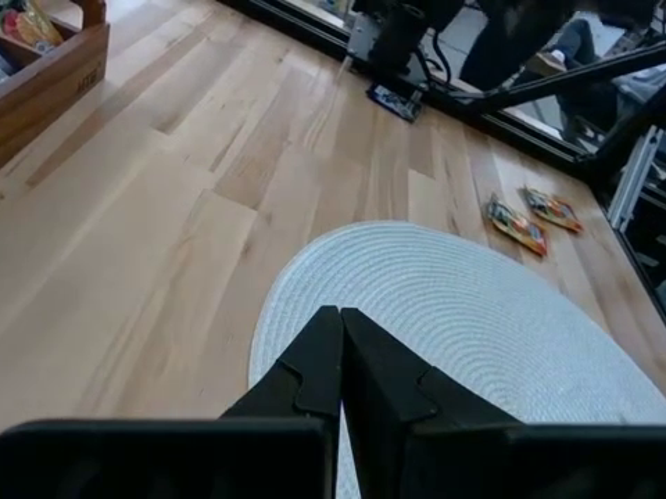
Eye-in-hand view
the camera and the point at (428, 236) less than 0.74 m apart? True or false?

True

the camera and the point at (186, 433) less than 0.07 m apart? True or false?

True

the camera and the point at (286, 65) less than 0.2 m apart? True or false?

False

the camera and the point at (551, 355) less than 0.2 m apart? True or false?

False

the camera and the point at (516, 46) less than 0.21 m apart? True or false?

False

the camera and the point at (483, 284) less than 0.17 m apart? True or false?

False

